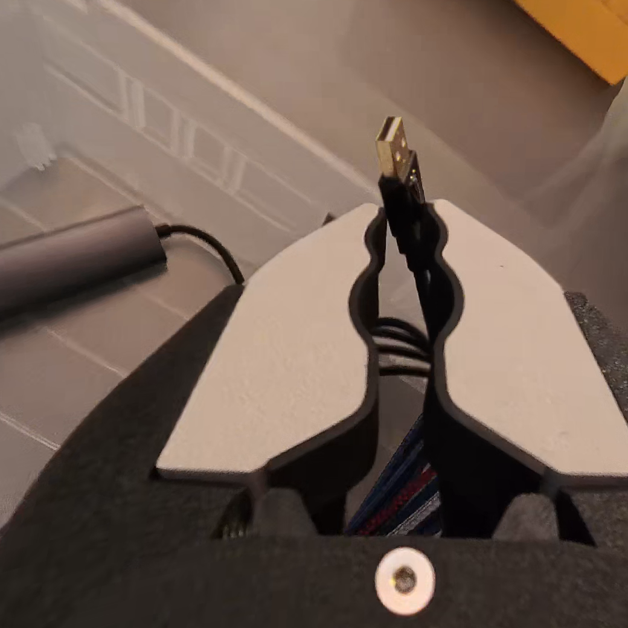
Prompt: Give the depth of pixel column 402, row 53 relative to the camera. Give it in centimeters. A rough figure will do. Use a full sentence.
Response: Seen from the camera, pixel column 402, row 53 lies at a depth of 33 centimeters.

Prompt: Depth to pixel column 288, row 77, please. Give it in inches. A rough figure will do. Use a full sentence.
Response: In camera coordinates, pixel column 288, row 77 has a depth of 12 inches.

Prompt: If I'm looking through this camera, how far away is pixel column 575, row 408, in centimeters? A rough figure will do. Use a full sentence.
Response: The depth of pixel column 575, row 408 is 7 centimeters.

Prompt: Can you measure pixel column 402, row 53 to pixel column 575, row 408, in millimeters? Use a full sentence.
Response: A string stretched from pixel column 402, row 53 to pixel column 575, row 408 would measure 333 millimeters.

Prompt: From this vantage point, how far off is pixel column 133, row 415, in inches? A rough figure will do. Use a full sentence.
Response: Measured from the camera, pixel column 133, row 415 is 3 inches away.

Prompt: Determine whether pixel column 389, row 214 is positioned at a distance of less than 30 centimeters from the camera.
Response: Yes.

